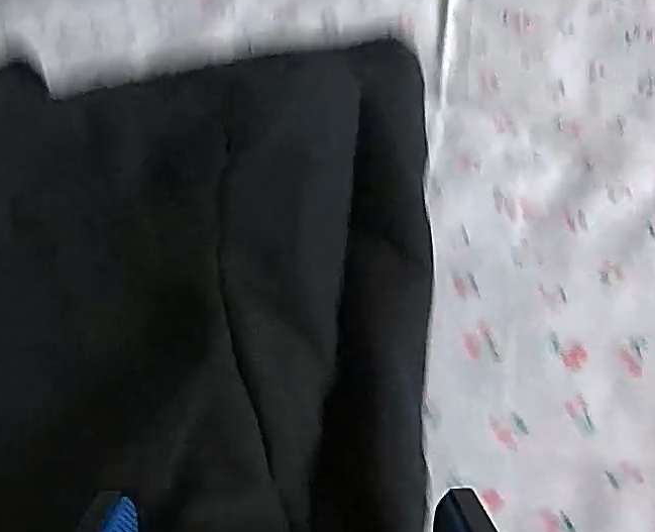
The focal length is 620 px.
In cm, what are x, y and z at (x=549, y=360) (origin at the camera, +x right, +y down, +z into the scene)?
(8.8, 3.6, 23.4)

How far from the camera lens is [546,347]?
0.779 ft

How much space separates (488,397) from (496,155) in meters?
0.132

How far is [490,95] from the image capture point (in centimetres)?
33.7

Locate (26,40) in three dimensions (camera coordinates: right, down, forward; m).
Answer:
(-0.274, -0.218, 0.506)

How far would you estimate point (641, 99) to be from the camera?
320mm

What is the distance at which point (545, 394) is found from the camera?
8.88 inches

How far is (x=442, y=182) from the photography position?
11.89 inches

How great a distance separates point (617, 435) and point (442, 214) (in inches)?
5.13

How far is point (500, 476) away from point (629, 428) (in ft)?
0.178

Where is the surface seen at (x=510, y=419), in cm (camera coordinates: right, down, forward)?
(6.9, 5.6, 22.2)

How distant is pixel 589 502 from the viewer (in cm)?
19.4

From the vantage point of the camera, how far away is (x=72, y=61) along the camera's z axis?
0.487 m

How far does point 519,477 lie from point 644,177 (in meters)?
0.169

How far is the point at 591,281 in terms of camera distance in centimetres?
25.2

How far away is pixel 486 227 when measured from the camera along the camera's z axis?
0.918 ft
